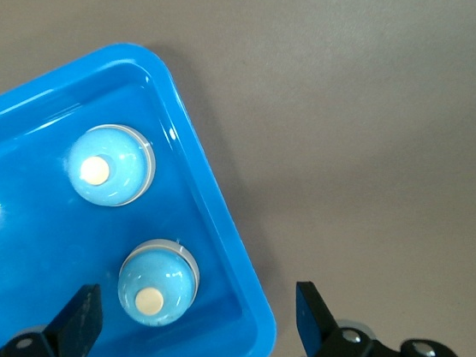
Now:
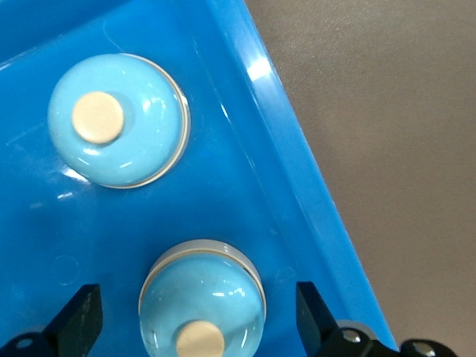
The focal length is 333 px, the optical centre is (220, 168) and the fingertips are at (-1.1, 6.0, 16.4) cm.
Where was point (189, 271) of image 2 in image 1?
[147, 259]
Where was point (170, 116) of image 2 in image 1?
[138, 164]
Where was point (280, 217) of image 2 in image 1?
[208, 226]
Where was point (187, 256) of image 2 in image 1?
[148, 249]
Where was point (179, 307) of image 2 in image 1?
[139, 279]
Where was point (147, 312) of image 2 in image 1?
[122, 282]
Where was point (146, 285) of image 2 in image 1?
[124, 266]
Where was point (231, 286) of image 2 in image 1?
[171, 268]
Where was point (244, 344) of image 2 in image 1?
[177, 302]
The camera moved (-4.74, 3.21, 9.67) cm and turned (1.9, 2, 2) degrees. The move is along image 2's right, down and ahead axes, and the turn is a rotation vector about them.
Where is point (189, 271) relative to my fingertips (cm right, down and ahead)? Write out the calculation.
Match in image 1: (147, 259)
Lens distortion: small
Corrected for the turn = (147, 259) rotated by (-1.9, -2, -2) degrees = (137, 275)
Disparity in x = 137 - 189 = -52 px
Pixels from centre = 137 - 220 = -83 px
Depth = (focal length × move right - pixels from centre × move ahead) / disparity = (333 × (-4.74) - (-83) × 9.67) / (-52) = (-1578.42 - (-802.61)) / (-52) = -775.81 / (-52) = 14.9 cm
Right of the camera = (x - centre x) × depth / focal length = (189 - 220) × 14.9 / 333 = -1.4 cm
Down from the camera = (y - centre y) × depth / focal length = (271 - 168) × 14.9 / 333 = 4.6 cm
From the fingertips = (right, down, depth) - fingertips = (-1.4, 4.6, 14.9) - (-1.1, 6.0, 16.4) = (-0.3, -1.4, -1.5) cm
Is that point where the fingertips would close? maybe
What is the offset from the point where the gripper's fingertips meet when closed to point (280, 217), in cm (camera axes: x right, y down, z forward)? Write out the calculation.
Match in image 1: (208, 226)
Lens distortion: small
Corrected for the turn = (208, 226) rotated by (-1.9, -2, -2) degrees = (198, 238)
Disparity in x = 198 - 280 = -82 px
Pixels from centre = 198 - 220 = -22 px
Depth = (focal length × move right - pixels from centre × move ahead) / disparity = (333 × (-4.74) - (-22) × 9.67) / (-82) = (-1578.42 - (-212.74)) / (-82) = -1365.68 / (-82) = 16.7 cm
Right of the camera = (x - centre x) × depth / focal length = (280 - 220) × 16.7 / 333 = 3.0 cm
Down from the camera = (y - centre y) × depth / focal length = (217 - 168) × 16.7 / 333 = 2.5 cm
From the fingertips = (right, down, depth) - fingertips = (3.0, 2.5, 16.7) - (-1.1, 6.0, 16.4) = (4.1, -3.5, 0.3) cm
Is that point where the fingertips would close? no
